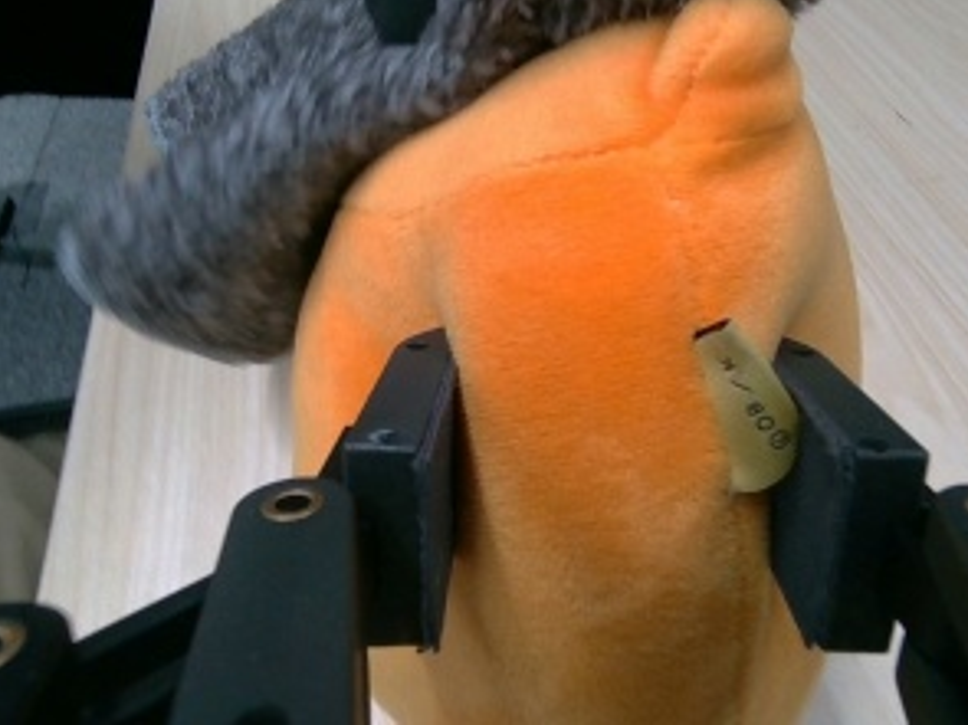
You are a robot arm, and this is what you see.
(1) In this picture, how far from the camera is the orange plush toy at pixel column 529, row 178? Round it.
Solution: 4 inches
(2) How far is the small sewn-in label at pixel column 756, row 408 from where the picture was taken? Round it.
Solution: 3 inches
